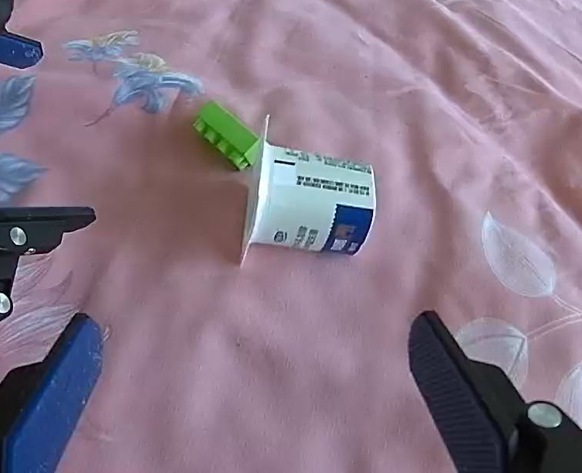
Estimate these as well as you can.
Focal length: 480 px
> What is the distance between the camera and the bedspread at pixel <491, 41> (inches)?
~15.4 inches
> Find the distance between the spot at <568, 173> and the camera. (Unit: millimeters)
~314 millimeters
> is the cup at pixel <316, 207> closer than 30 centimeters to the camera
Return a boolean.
True
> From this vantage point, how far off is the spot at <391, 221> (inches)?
~10.9 inches
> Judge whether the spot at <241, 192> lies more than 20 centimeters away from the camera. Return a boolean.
True
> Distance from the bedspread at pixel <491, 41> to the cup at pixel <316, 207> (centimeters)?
~29.0 centimeters
